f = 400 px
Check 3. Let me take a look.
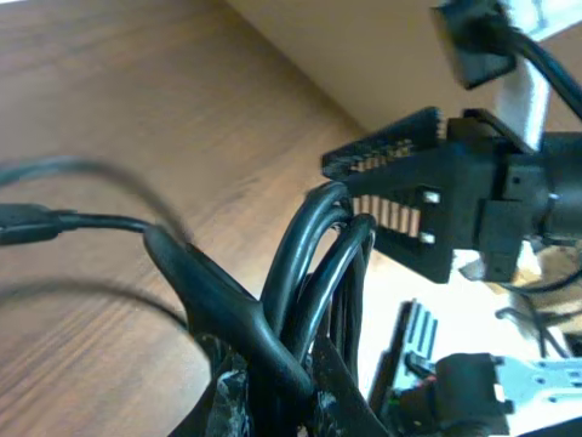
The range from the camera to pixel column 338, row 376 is 7.2 cm.
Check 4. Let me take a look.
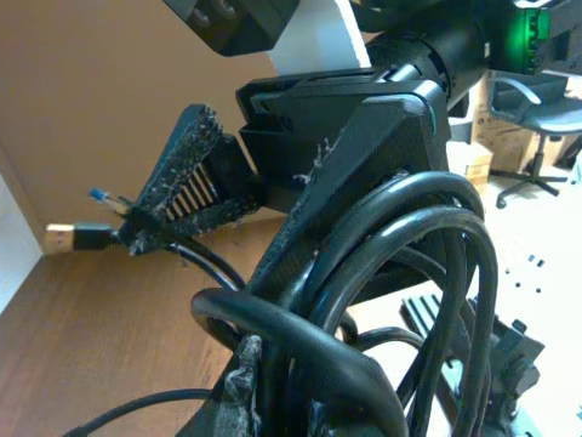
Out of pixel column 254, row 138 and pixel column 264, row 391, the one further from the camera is pixel column 254, row 138.
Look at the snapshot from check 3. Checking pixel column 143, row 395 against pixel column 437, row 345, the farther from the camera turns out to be pixel column 437, row 345.
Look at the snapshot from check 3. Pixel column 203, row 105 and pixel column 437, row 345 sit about 55.6 cm from each other.
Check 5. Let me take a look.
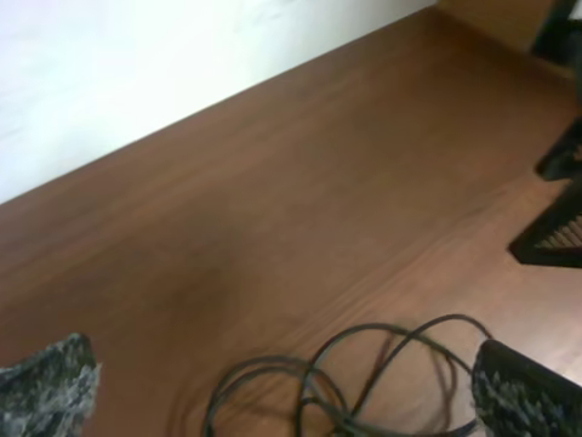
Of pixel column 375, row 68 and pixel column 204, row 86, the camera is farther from pixel column 375, row 68.
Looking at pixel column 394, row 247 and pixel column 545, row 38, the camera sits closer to pixel column 545, row 38.
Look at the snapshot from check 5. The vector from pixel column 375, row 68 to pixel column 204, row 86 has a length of 33.5 cm.
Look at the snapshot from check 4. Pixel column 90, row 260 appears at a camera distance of 89.4 cm.
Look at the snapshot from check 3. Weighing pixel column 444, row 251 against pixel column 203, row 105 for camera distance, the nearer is pixel column 444, row 251.
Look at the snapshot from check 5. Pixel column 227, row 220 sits 53.8 cm from the camera.
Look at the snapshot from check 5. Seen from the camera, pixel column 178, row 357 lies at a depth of 43.1 cm.
